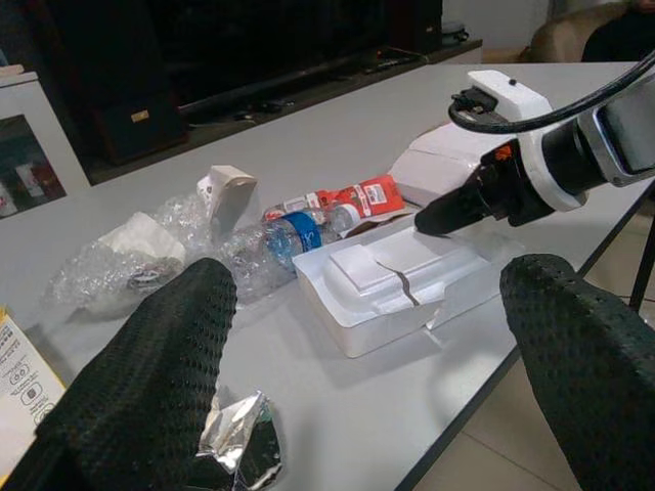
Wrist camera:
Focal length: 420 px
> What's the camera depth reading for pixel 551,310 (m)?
0.078 meters
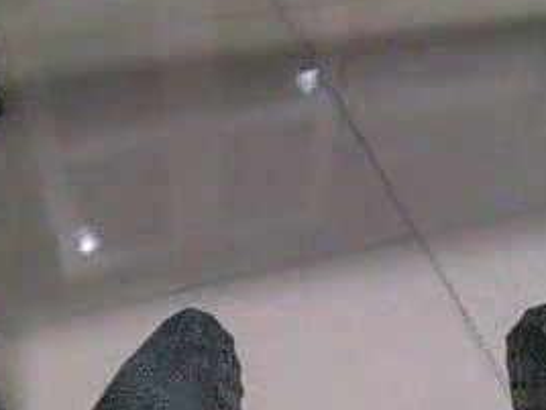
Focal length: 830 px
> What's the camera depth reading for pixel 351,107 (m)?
1.198 meters
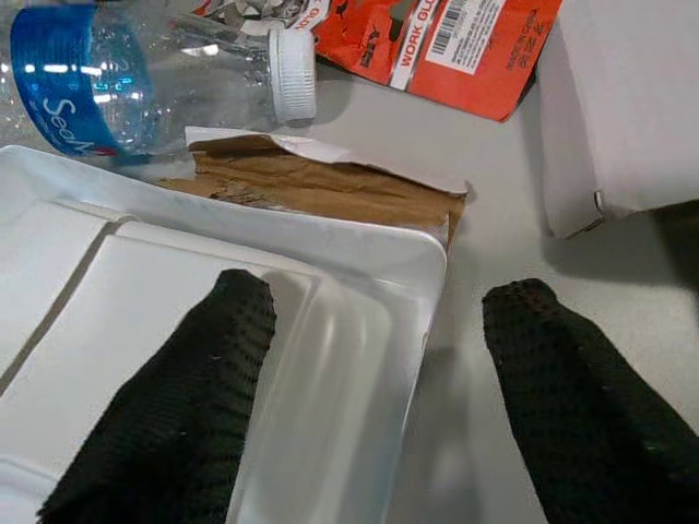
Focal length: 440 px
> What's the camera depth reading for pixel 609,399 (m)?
0.060 meters
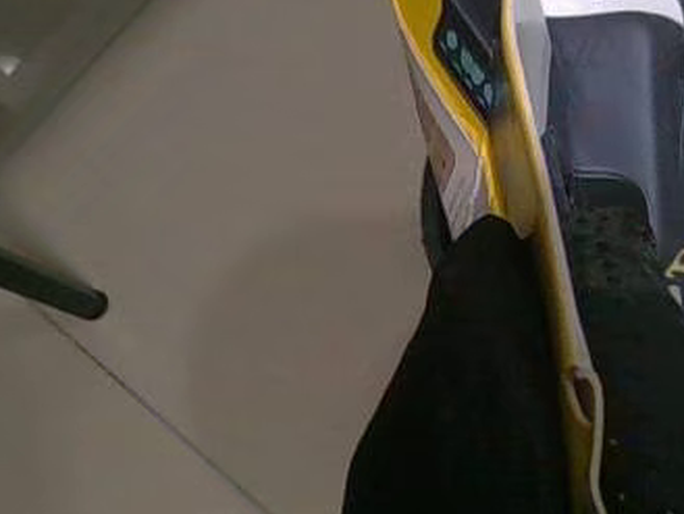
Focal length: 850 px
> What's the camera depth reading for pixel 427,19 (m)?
0.129 meters
